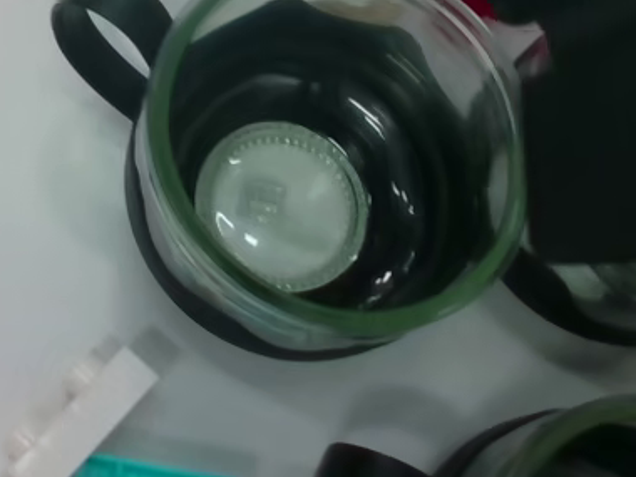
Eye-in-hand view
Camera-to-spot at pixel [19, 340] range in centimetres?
20.2

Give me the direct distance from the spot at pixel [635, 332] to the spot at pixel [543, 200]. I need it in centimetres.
12.0

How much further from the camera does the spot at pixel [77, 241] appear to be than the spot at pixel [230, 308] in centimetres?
2.8

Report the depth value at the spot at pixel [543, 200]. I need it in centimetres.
11.0

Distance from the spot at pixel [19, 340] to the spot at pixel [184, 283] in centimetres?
3.8

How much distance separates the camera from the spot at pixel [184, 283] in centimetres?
19.1

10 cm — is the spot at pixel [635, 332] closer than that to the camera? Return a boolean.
False

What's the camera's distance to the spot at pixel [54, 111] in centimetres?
21.6

